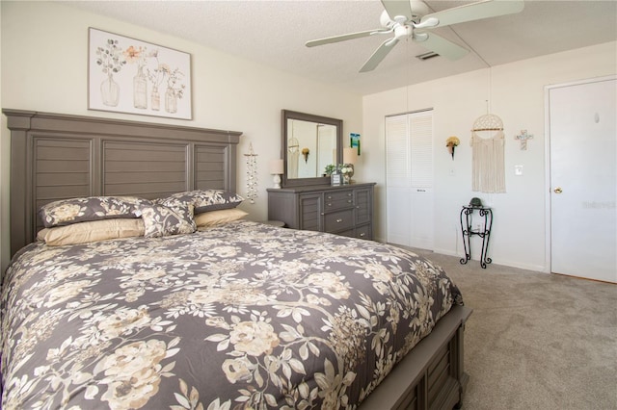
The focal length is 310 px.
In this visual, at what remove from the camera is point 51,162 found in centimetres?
241

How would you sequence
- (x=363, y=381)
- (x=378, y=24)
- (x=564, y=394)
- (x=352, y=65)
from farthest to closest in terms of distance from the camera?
(x=352, y=65) > (x=378, y=24) > (x=564, y=394) > (x=363, y=381)

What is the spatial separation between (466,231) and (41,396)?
4.55 meters

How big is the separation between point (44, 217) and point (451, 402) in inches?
105

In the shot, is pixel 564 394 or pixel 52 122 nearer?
pixel 564 394

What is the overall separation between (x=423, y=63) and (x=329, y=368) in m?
3.92

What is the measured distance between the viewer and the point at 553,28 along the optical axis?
2959mm

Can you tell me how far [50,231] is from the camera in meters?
2.01

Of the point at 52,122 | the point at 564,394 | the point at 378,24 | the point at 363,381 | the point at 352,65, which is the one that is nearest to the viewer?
the point at 363,381

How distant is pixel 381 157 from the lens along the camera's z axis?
5352 mm

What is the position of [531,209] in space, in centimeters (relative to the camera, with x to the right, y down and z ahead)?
(272, 5, 383)

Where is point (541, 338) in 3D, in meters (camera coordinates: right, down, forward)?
(1.69, 0.97, 2.28)

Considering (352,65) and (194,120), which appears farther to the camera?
(352,65)

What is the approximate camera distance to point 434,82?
4570 mm

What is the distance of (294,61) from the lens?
12.1ft

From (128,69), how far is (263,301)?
2699mm

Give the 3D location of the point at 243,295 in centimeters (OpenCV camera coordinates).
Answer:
(-23, 32, 112)

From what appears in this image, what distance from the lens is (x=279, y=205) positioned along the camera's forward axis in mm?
3787

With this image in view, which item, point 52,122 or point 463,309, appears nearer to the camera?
point 463,309

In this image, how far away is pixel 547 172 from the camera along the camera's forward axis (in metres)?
3.70

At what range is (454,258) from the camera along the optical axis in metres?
4.39

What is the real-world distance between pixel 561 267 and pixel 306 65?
3.85 metres

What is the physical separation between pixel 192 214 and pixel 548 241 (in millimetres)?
3981
